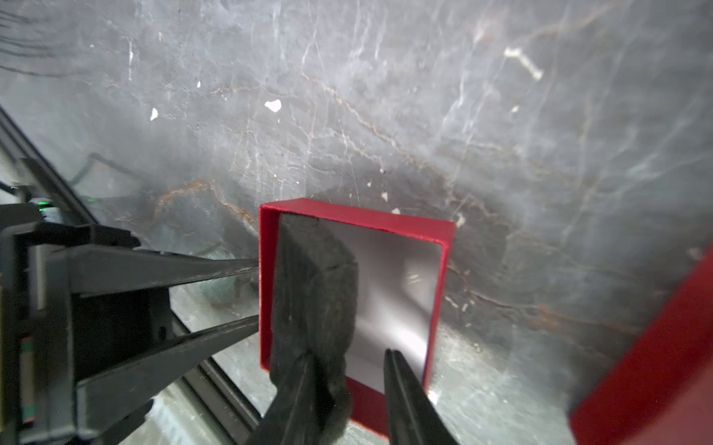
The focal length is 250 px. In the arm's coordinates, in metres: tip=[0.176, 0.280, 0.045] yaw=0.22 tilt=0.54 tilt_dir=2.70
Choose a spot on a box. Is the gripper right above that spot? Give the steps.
Box: at (407, 320)
Going straight down, the gripper lands at: (351, 363)
Error right in the image ≈ 0.013 m
Error up in the image ≈ 0.002 m
Image right, in the arm's axes = (cos(yaw), sin(yaw)) = (cos(0.22), sin(0.22)) = (0.976, 0.218)
Image up, in the arm's axes = (-sin(yaw), cos(yaw)) = (-0.218, 0.976)
Move = error right · image right + error up · image up = 0.013 · (0.976, 0.218) + 0.002 · (-0.218, 0.976) = (0.012, 0.005) m
New position = tip + move = (0.176, 0.280) + (0.012, 0.005) = (0.188, 0.285) m
Distance to move = √(0.012² + 0.005²) = 0.013 m
Lined up (within 0.02 m)? 0.013 < 0.02, so yes
